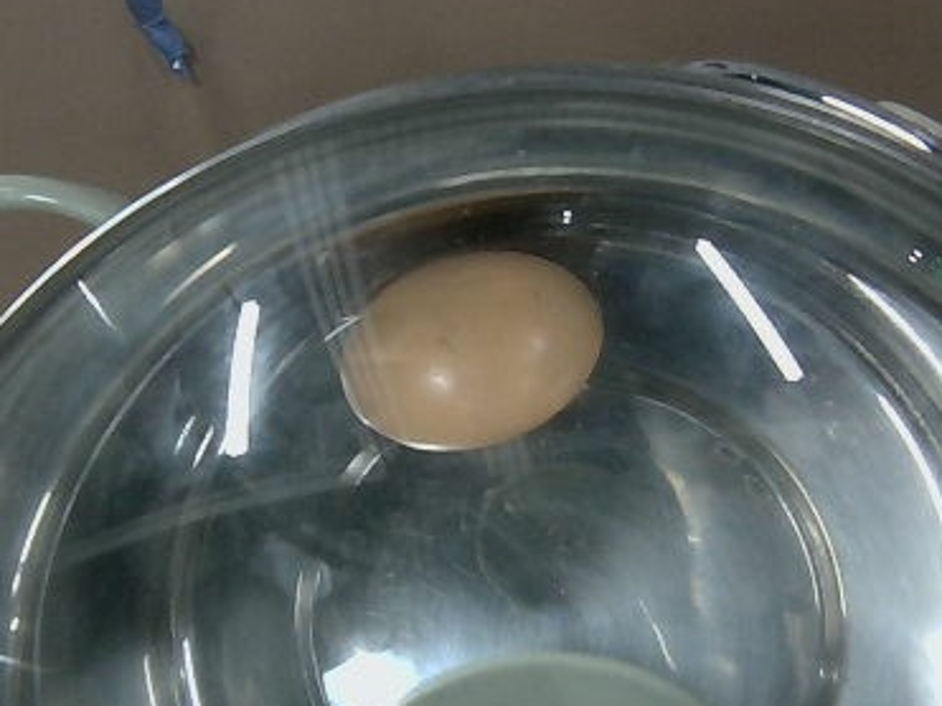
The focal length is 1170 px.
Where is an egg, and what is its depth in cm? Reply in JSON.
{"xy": [478, 344], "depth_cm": 24.9}
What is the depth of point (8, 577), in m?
0.225
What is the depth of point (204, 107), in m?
0.323
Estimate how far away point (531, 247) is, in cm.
24.2
